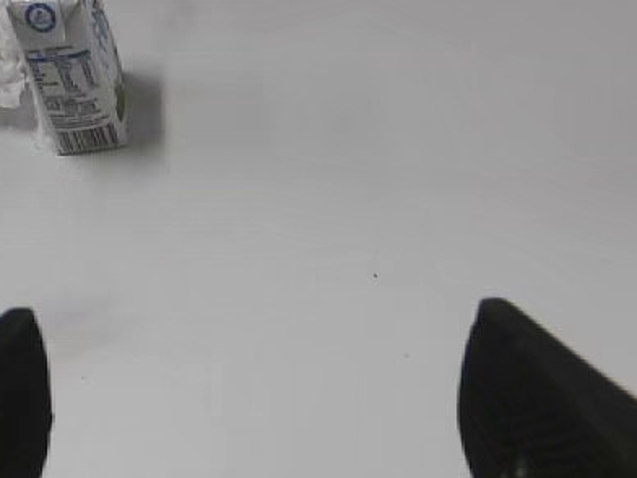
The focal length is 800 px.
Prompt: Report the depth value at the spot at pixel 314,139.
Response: 17.1 in or so.

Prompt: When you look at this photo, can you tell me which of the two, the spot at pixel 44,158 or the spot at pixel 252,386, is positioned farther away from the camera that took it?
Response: The spot at pixel 44,158 is more distant.

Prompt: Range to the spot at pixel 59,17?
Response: 14.1 in.

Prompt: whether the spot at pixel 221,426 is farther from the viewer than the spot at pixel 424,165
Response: Nope

